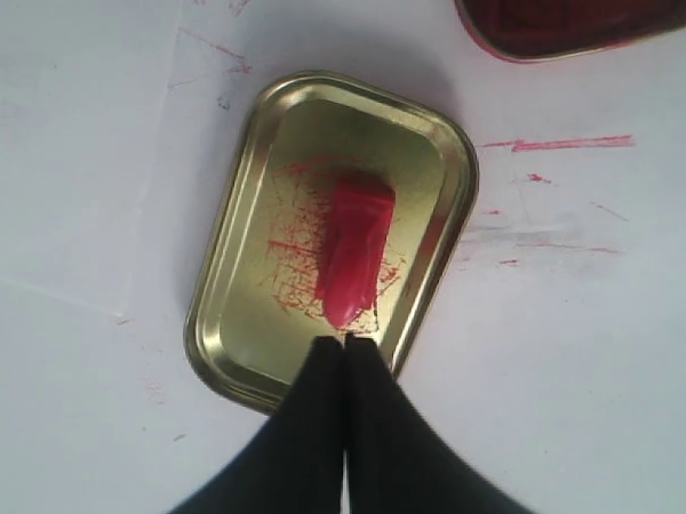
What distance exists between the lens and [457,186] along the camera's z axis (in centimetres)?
20.2

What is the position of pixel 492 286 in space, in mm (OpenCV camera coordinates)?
(57, 11, 216)

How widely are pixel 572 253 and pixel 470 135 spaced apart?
0.191 ft

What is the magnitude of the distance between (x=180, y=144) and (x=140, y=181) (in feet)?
0.07

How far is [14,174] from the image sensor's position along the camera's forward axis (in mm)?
217

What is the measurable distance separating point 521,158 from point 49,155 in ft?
0.58

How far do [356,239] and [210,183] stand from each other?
67mm

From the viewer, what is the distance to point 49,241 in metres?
0.23

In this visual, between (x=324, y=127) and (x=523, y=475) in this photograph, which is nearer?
(x=324, y=127)

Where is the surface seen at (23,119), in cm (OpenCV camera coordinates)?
(-12.0, -5.2, 20.9)

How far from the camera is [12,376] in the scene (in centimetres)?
24.9

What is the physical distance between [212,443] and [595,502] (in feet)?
0.54

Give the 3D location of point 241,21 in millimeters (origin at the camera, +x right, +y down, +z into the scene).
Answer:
(-35, -82, 191)

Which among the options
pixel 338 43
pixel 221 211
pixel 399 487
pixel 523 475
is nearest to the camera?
pixel 399 487

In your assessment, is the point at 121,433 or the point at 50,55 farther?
the point at 121,433

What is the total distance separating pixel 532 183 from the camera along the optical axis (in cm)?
20.2

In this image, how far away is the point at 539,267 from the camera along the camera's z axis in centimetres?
21.2

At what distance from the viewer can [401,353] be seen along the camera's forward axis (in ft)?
0.74

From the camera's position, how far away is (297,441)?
0.08 metres

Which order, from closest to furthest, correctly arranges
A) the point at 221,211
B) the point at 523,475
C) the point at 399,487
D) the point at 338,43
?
the point at 399,487 < the point at 338,43 < the point at 221,211 < the point at 523,475

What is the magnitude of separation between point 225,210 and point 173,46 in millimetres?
61

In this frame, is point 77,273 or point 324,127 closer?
point 324,127

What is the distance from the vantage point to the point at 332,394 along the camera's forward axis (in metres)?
0.09
